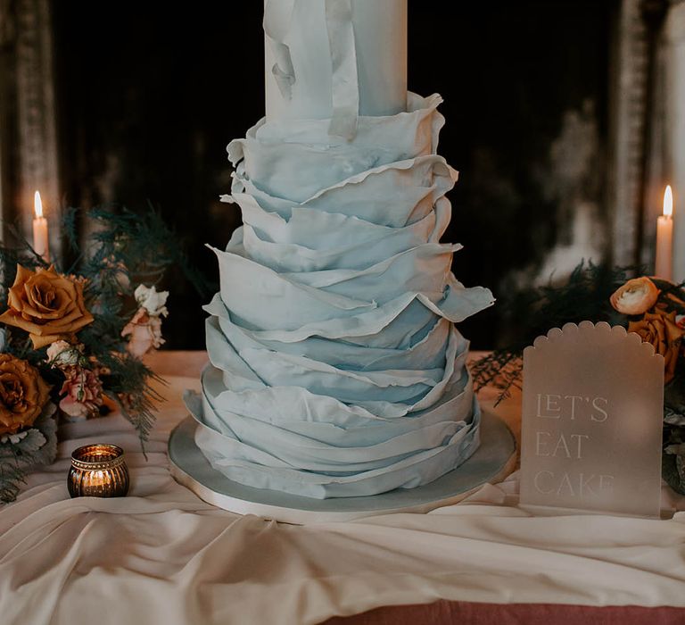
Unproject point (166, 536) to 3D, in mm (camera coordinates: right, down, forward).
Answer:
(-177, 224, 819)

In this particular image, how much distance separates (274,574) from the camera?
28.7 inches

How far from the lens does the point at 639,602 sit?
2.31 ft

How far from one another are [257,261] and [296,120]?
163 millimetres

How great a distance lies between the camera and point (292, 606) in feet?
2.24

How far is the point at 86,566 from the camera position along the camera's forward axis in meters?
0.74

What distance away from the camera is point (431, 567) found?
0.76 metres

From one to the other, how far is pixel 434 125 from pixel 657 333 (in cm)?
37

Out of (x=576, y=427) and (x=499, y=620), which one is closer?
(x=499, y=620)

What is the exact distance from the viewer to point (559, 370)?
0.88m

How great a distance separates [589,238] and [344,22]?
148 cm

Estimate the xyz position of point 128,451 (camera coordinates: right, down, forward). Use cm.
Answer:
(-28, 18, 106)

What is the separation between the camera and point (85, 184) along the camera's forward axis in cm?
216

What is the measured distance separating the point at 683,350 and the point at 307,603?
57 cm

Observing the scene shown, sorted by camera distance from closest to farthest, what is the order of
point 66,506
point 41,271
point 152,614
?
1. point 152,614
2. point 66,506
3. point 41,271

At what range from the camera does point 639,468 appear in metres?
0.86

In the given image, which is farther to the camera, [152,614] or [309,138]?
[309,138]

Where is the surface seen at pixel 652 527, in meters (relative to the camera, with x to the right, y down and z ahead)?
(0.31, 0.21, 0.81)

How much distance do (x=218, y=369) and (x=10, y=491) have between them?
0.30 m

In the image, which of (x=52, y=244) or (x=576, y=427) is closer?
(x=576, y=427)

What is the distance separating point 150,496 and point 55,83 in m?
1.52

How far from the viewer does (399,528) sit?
0.81 metres

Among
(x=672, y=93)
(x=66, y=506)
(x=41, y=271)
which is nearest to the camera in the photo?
(x=66, y=506)
